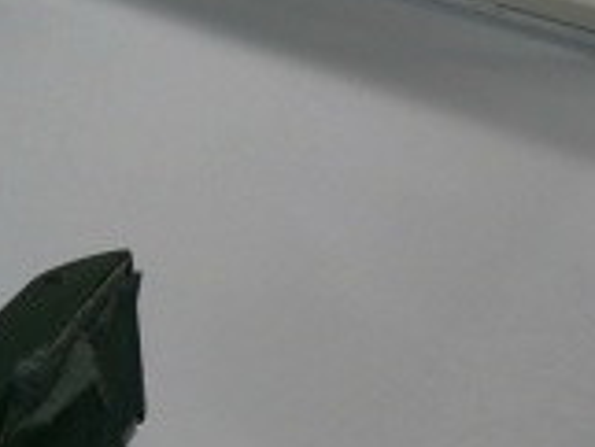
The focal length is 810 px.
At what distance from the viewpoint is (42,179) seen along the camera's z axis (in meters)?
0.269

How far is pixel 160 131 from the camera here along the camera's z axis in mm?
271

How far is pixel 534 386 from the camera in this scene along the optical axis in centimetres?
19.3

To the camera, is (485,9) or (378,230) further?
(485,9)

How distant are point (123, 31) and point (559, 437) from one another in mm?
212

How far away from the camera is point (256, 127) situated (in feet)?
0.861

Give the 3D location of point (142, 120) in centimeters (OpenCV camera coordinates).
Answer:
(-5.1, -3.4, 27.5)

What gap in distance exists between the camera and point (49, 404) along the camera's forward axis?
0.074 m

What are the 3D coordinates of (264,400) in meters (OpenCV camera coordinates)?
(-0.008, 0.046, 0.206)

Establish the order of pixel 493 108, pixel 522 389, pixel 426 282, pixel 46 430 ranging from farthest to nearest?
pixel 493 108 > pixel 426 282 > pixel 522 389 > pixel 46 430

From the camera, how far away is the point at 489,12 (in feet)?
0.875

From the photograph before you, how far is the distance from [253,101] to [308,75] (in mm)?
21

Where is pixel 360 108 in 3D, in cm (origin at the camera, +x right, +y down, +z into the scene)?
(2.1, -3.6, 25.8)

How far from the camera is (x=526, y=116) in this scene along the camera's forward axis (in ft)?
0.794

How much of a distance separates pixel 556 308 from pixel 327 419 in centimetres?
6.6

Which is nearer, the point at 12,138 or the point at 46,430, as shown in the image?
the point at 46,430

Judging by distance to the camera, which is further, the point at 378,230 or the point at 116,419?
the point at 378,230

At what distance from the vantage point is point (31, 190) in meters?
0.267

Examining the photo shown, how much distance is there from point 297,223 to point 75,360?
0.159 metres

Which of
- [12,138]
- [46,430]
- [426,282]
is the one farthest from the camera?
[12,138]

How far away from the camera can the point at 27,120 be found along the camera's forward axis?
28.7 cm

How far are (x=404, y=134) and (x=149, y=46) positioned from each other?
0.346 feet

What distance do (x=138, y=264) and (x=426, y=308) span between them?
0.285 feet
